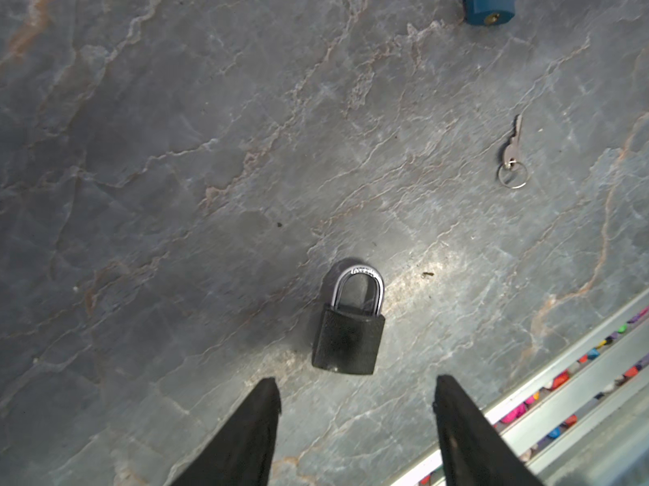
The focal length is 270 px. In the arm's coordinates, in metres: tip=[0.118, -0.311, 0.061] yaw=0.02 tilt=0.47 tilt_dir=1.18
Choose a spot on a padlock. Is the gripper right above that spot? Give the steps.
Padlock: at (345, 348)
Spot straight below the gripper: (333, 348)
Error right in the image ≈ 0.006 m
Error up in the image ≈ 0.000 m
Image right, in the arm's axes = (cos(yaw), sin(yaw)) = (cos(0.02), sin(0.02)) = (1.000, 0.020)
Image up, in the arm's axes = (-sin(yaw), cos(yaw)) = (-0.020, 1.000)
Move = error right × image right + error up × image up = 0.006 × (1.000, 0.020) + 0.000 × (-0.020, 1.000) = (0.006, 0.000) m
New position = tip + move = (0.118, -0.311) + (0.006, 0.000) = (0.124, -0.311) m
Distance to move = √(0.006² + 0.000²) = 0.006 m
Lined up (within 0.02 m)? 0.006 < 0.02, so yes
